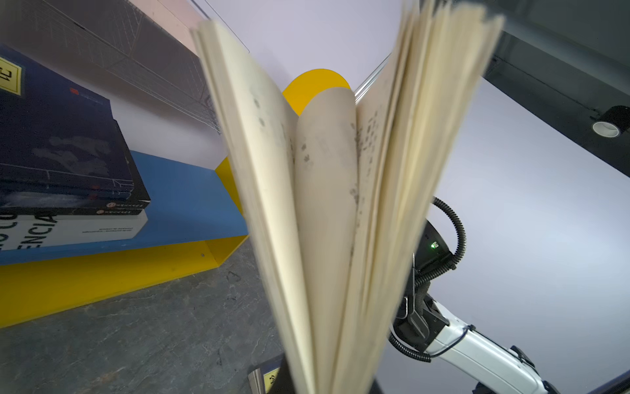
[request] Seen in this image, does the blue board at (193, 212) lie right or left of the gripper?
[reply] left
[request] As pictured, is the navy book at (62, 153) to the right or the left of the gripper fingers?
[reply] left
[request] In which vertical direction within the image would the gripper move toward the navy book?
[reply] up
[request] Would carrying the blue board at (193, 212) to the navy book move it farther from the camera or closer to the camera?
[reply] closer
